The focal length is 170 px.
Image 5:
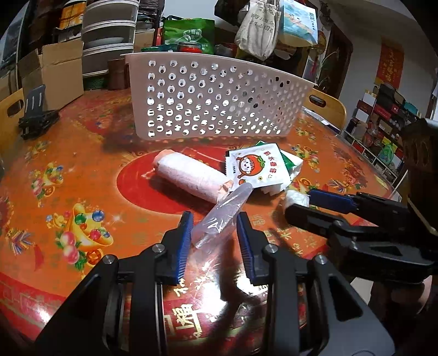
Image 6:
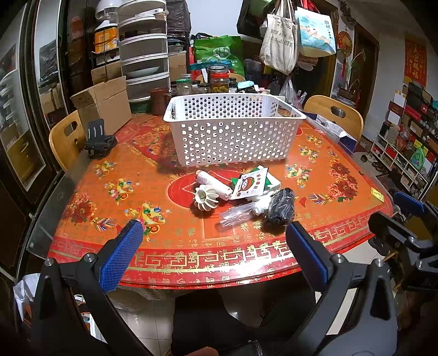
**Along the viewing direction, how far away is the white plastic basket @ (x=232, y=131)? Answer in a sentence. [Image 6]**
I'd estimate 12.5 inches.

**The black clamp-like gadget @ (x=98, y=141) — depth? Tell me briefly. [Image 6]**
Approximately 16.1 inches.

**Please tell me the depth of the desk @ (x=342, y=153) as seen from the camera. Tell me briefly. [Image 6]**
Depth: 17.5 inches.

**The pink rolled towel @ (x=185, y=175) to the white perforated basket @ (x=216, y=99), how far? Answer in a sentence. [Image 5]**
The distance is about 4.2 inches.

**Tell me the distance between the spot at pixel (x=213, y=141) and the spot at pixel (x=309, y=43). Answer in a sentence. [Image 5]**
My estimate is 40.4 inches.

